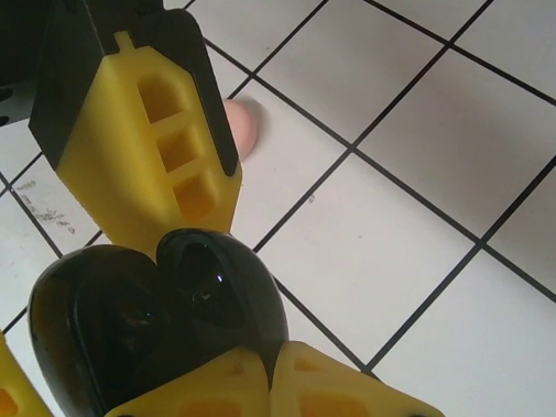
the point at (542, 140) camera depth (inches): 11
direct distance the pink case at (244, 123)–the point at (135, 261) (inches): 9
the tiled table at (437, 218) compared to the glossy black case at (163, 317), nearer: glossy black case
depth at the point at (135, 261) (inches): 3
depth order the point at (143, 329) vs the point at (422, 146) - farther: point at (422, 146)
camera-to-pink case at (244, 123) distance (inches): 12
